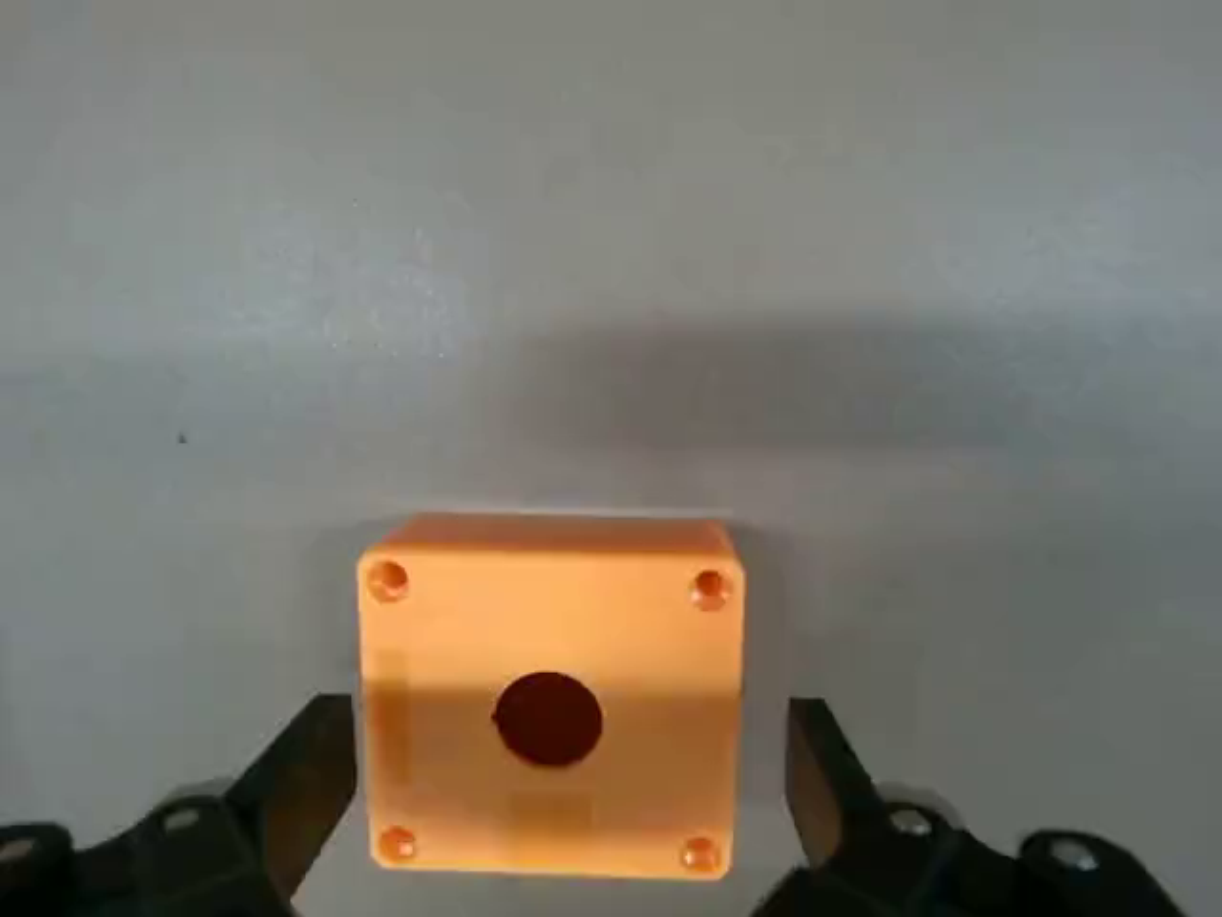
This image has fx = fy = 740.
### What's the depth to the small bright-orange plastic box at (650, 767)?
About 6.0in

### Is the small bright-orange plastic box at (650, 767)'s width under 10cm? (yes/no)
Yes

